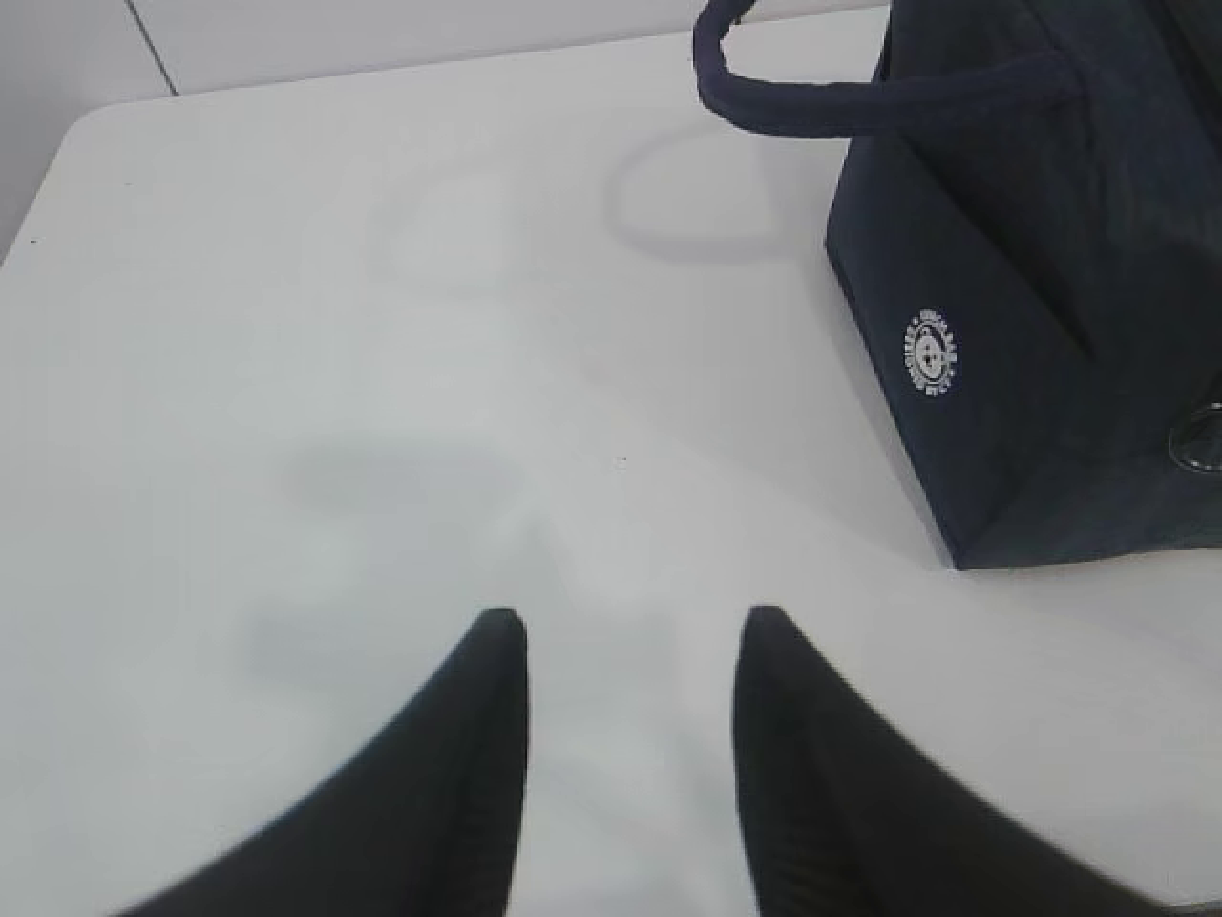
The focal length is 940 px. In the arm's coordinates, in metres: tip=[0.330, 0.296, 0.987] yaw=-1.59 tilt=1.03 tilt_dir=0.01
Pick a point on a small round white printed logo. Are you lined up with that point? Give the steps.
Small round white printed logo: pixel (930, 352)
Going straight down, the gripper lands: below the picture
Error right in the picture ≈ 0.114 m
Error up in the picture ≈ 0.204 m
Picture right, in the arm's axes = (cos(yaw), sin(yaw)) = (cos(-1.59), sin(-1.59)) = (-0.019, -1.000)
Picture up, in the arm's axes = (-sin(yaw), cos(yaw)) = (1.000, -0.019)
Move = error right * picture right + error up * picture up = 0.114 * (-0.019, -1.000) + 0.204 * (1.000, -0.019) = (0.202, -0.118) m
New position = tip + move = (0.330, 0.296) + (0.202, -0.118) = (0.532, 0.178) m
Distance to move = sqrt(0.202^2 + (-0.118)^2) = 0.234 m
Lined up (within 0.02 m)? 0.234 >= 0.02, so no
